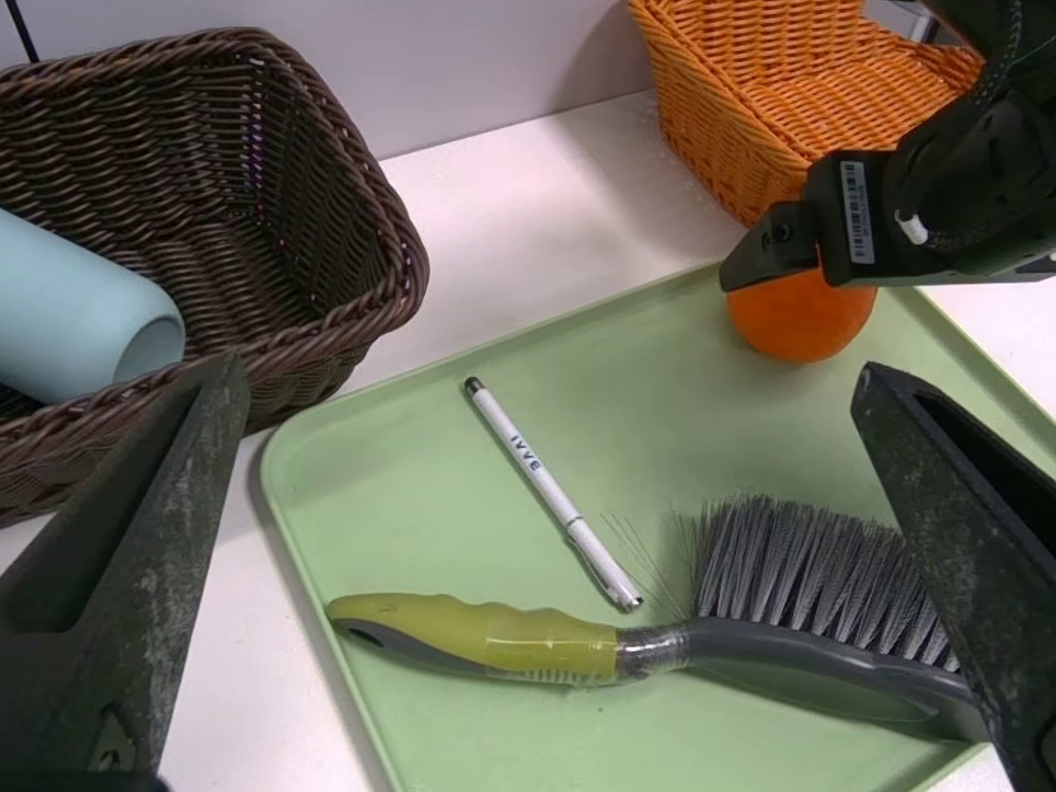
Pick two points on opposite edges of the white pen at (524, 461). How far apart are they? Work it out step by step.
Physical size ≈ 13.7 cm
Edges: (465, 381), (634, 608)
Size in the image = √((634 − 465)² + (608 − 381)²) = 283 px
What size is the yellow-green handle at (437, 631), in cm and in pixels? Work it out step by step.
Physical size ≈ 11.4 cm
Edges: (329, 617), (616, 655)
Size in the image = √((616 − 329)² + (655 − 617)²) = 290 px
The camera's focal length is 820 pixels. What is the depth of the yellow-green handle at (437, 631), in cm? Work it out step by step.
Distance = focal length × physical size / size in the image = 820 × 11.4 / 290 = 32.2 cm
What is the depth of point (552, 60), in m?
0.520
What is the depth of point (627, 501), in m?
0.389
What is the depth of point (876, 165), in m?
0.307
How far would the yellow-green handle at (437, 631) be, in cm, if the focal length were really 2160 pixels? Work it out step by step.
Distance = focal length × physical size / size in the image = 2160 × 11.4 / 290 = 84.9 cm
